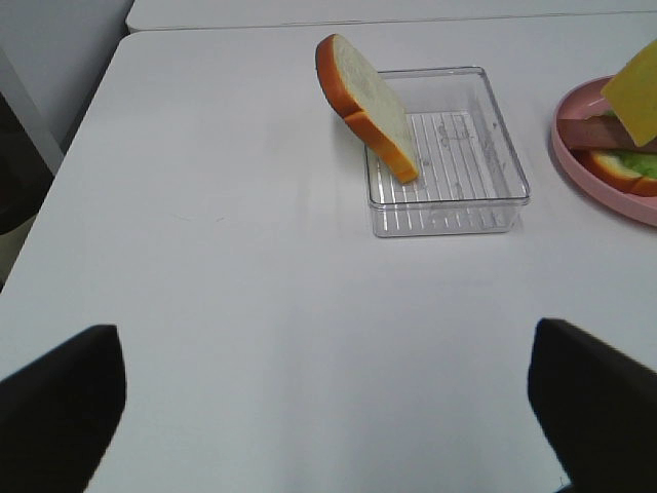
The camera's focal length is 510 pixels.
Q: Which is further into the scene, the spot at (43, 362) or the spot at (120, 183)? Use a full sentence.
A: Between the spot at (43, 362) and the spot at (120, 183), the object deeper in the scene is the spot at (120, 183).
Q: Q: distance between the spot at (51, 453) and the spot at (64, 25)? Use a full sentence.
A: The vector from the spot at (51, 453) to the spot at (64, 25) has a length of 0.626 meters.
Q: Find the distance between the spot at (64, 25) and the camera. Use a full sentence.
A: The estimated depth of the spot at (64, 25) from the camera is 0.594 meters.
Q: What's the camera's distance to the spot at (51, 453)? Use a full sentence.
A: The distance between the lens and the spot at (51, 453) is 0.091 meters.
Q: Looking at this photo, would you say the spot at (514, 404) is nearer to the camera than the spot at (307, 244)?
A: Yes
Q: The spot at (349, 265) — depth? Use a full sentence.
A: The spot at (349, 265) sits 0.436 meters from the camera.
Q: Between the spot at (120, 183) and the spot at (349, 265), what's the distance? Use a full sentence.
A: Going straight from the spot at (120, 183) to the spot at (349, 265) covers 0.250 meters.
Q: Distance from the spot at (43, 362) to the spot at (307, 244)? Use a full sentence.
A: The real-world distance between the spot at (307, 244) and the spot at (43, 362) is approximately 0.357 meters.
